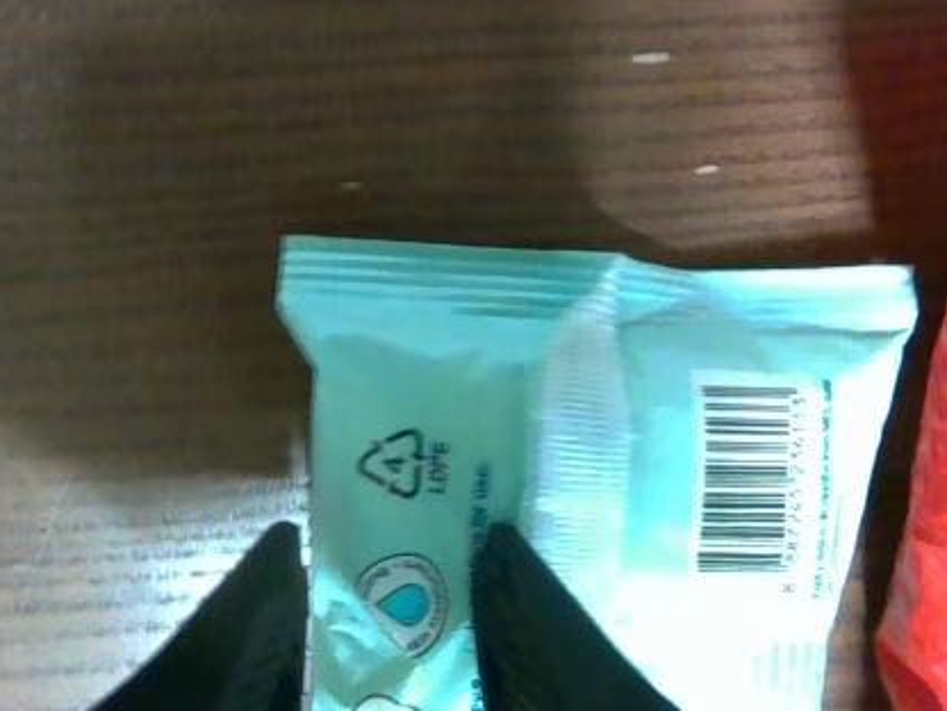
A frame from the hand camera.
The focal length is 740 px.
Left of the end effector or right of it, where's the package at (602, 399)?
Easy: right.
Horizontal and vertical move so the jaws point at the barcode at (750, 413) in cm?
5.1 cm to the right and 1.4 cm up.
